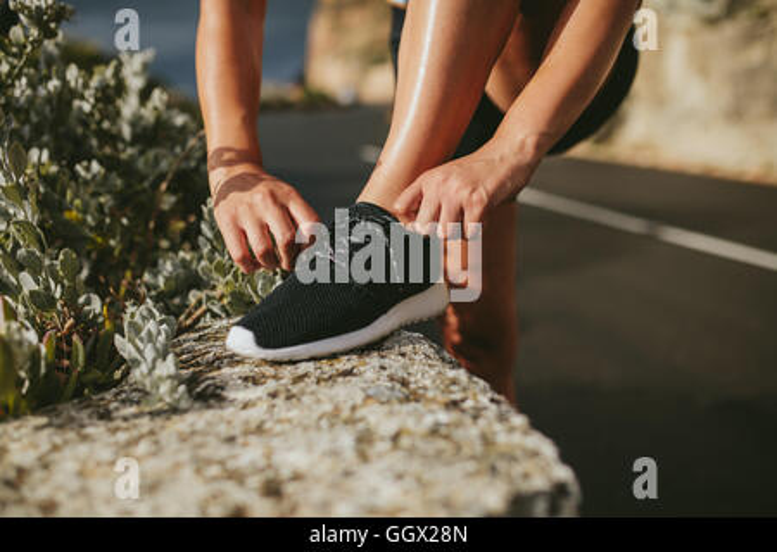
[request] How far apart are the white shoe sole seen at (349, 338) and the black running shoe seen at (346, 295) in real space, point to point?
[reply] about 4.5 cm
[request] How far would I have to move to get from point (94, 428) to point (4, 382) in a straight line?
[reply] about 8.6 cm
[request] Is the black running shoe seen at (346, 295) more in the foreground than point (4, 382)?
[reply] no
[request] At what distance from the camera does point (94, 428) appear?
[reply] about 75.0 cm
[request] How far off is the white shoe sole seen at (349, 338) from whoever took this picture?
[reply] about 86.9 cm
